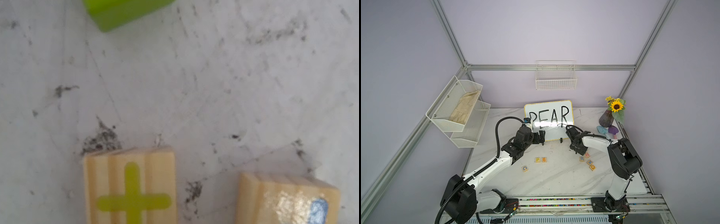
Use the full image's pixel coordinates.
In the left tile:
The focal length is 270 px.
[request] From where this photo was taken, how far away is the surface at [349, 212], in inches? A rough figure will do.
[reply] 4 inches
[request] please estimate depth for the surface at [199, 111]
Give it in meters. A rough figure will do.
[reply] 0.10 meters
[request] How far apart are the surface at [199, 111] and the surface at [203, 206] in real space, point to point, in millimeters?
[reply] 34 millimeters
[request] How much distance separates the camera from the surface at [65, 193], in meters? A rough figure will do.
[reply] 0.10 meters
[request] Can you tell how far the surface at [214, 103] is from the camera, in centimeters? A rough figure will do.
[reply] 10 centimeters
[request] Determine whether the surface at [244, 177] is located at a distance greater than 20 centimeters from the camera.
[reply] nope
